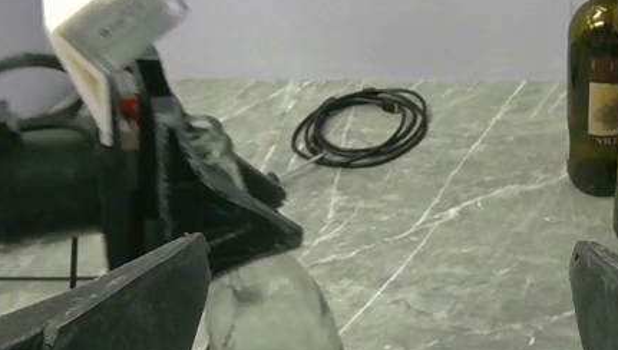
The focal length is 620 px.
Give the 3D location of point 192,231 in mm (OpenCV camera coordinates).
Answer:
(-56, 28, 321)

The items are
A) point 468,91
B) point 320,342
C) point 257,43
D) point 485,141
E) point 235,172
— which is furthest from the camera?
point 257,43

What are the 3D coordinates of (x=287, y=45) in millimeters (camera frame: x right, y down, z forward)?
(-30, -199, 971)

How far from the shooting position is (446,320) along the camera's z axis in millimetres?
564

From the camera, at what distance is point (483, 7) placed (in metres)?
0.796

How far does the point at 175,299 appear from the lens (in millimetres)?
135

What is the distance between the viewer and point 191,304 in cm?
14.4

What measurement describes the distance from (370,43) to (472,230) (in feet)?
1.217

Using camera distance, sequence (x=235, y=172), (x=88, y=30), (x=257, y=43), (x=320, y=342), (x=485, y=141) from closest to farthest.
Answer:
(x=88, y=30) < (x=235, y=172) < (x=320, y=342) < (x=485, y=141) < (x=257, y=43)

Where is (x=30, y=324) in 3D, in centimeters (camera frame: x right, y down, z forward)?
(-4.0, 2.2, 9.7)

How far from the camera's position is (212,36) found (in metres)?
1.023

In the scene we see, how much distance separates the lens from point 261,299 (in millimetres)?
369

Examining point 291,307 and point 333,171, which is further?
point 333,171

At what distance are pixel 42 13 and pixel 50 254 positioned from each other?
0.520 metres

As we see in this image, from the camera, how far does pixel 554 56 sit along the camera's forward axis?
0.795 m

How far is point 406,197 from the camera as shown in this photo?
711 millimetres

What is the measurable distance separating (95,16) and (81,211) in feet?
0.304

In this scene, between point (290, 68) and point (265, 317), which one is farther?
point (290, 68)

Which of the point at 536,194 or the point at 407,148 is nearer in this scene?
the point at 536,194

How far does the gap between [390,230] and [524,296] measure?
0.170 meters

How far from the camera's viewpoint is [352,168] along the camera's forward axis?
78.0cm

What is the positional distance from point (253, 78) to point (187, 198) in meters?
0.749

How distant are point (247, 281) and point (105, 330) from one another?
0.261m
